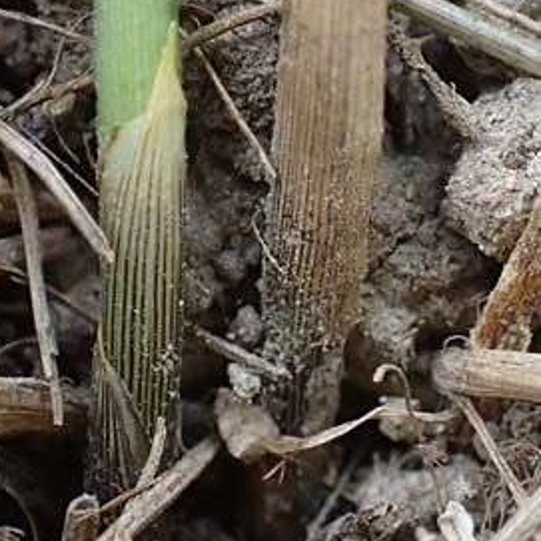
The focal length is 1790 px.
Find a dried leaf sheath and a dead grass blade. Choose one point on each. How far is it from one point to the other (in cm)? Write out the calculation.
Dried leaf sheath: pixel (326, 148), depth ≈ 9.3 cm
Dead grass blade: pixel (36, 282), depth ≈ 10.1 cm
Gap in the image plane ≈ 1.8 cm
Depth gap = 10.1 - 9.3 = 0.8 cm
Total distance = √(gap in the image plane² + depth gap²) = √(1.8² + 0.8²) = 2.0 cm
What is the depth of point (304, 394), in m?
0.10
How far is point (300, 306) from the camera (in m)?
0.10
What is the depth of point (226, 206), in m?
0.11
